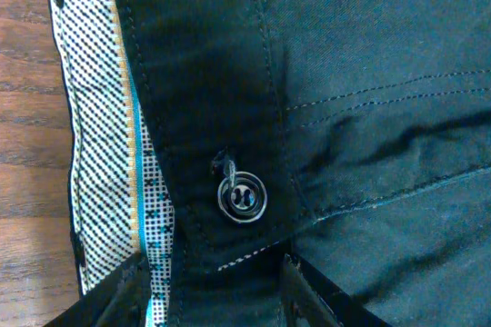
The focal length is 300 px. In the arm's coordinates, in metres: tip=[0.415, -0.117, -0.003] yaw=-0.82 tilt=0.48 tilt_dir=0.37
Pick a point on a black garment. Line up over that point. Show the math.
Black garment: pixel (345, 90)
Spot straight below the gripper: (213, 268)
Gap right in the image ≈ 0.047 m
Gap up in the image ≈ 0.061 m
Image right, in the arm's axes = (cos(yaw), sin(yaw)) = (cos(-0.82), sin(-0.82)) = (0.682, -0.731)
Image up, in the arm's axes = (-sin(yaw), cos(yaw)) = (0.731, 0.682)
Move = gap right · image right + gap up · image up = 0.047 · (0.682, -0.731) + 0.061 · (0.731, 0.682) = (0.077, 0.007) m
Goal = tip + move = (0.415, -0.117) + (0.077, 0.007) = (0.492, -0.110) m
Length of the move = √(0.077² + 0.007²) = 0.077 m
Lined up before the move (within 0.02 m)? 0.077 ≥ 0.02, so no
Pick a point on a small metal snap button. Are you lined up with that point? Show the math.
Small metal snap button: pixel (243, 199)
Spot straight below the gripper: (213, 268)
Gap right in the image ≈ 0.008 m
Gap up in the image ≈ 0.023 m
Image right, in the arm's axes = (cos(yaw), sin(yaw)) = (cos(-0.82), sin(-0.82)) = (0.682, -0.731)
Image up, in the arm's axes = (-sin(yaw), cos(yaw)) = (0.731, 0.682)
Move = gap right · image right + gap up · image up = 0.008 · (0.682, -0.731) + 0.023 · (0.731, 0.682) = (0.022, 0.010) m
Goal = tip + move = (0.415, -0.117) + (0.022, 0.010) = (0.437, -0.107) m
Length of the move = √(0.022² + 0.010²) = 0.024 m
Lined up (within 0.02 m)? 0.024 ≥ 0.02, so no
